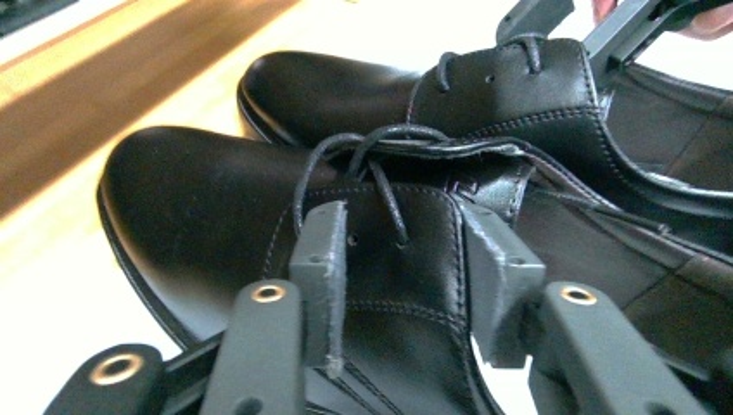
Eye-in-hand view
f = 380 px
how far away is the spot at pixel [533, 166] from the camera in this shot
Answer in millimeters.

Its depth is about 127 mm.

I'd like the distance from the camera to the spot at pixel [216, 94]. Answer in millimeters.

About 275 mm.

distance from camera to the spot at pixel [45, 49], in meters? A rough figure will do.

It's about 0.30 m away.

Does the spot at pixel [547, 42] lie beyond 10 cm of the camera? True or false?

true

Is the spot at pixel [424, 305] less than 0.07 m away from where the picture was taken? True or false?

false

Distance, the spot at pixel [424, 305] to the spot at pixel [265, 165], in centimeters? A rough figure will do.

Around 9 cm.

